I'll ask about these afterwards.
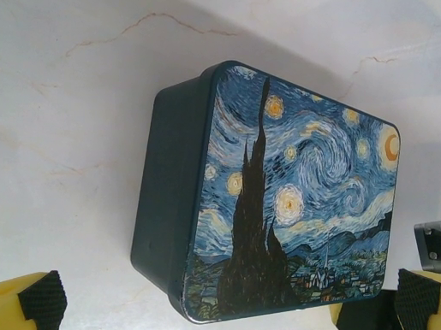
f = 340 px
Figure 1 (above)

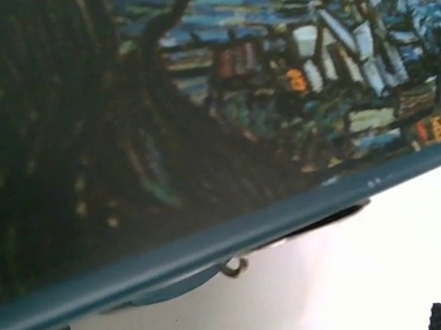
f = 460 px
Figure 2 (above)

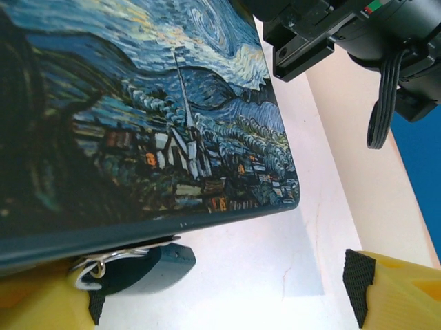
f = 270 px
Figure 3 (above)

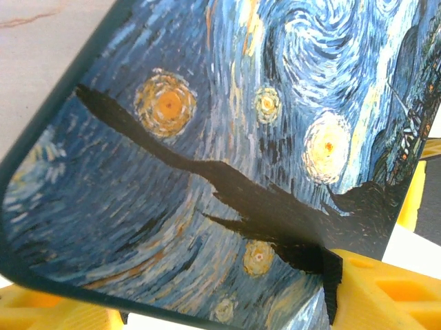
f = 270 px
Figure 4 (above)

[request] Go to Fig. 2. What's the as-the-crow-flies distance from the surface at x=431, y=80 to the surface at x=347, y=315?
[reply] 0.095 metres.
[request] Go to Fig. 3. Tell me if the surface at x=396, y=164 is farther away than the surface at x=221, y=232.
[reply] Yes.
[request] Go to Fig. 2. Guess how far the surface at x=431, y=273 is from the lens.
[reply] 0.163 metres.
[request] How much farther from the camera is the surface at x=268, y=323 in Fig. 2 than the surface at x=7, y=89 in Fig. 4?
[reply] 0.030 metres.
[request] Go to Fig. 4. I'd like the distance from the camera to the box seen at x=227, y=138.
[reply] 0.064 metres.
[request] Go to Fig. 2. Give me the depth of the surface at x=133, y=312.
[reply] 0.111 metres.
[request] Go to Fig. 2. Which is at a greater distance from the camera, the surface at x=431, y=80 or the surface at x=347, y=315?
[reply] The surface at x=347, y=315.
